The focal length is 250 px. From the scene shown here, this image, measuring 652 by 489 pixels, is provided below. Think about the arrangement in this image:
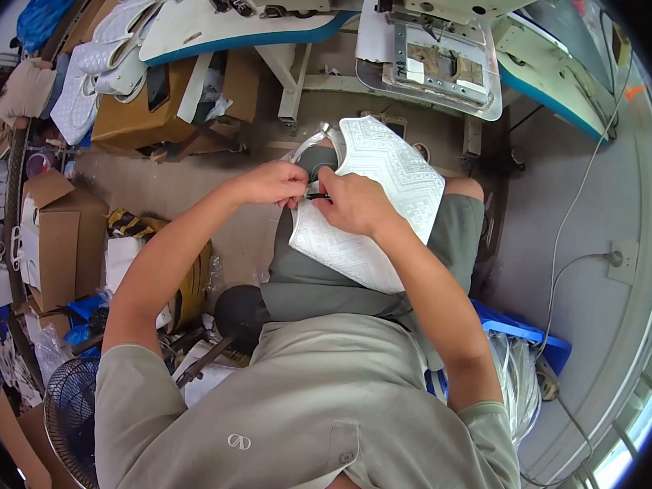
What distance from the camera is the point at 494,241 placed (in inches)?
36.19

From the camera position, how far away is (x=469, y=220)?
1.495 feet

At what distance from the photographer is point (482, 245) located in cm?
94.3

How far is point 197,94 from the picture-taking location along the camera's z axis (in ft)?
1.770

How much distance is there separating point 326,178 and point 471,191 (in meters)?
0.354

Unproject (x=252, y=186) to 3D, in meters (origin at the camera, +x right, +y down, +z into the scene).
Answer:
(-0.107, -0.087, 0.355)

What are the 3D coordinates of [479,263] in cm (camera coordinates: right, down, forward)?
(61.0, 6.8, 86.5)

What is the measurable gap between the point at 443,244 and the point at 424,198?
0.097 meters

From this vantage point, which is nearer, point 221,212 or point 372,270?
point 221,212

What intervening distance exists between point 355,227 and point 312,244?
0.331 ft

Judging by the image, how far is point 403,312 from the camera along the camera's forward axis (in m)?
0.415

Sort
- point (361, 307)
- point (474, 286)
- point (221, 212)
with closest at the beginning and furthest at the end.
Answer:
point (221, 212) < point (361, 307) < point (474, 286)

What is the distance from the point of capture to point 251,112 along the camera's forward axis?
34.35 inches

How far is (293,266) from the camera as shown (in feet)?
1.463

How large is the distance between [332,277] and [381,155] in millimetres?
258

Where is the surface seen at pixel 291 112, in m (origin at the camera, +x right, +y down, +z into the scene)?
(-0.126, -0.519, 0.889)

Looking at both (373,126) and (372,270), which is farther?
(373,126)

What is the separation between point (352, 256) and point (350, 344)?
0.149 metres

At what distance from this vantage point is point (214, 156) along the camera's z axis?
44.06 inches

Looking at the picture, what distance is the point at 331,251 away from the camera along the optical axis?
1.380 feet

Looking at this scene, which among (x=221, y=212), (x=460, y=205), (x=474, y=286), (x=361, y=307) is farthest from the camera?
(x=474, y=286)

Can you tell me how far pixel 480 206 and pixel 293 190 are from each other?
0.398 metres
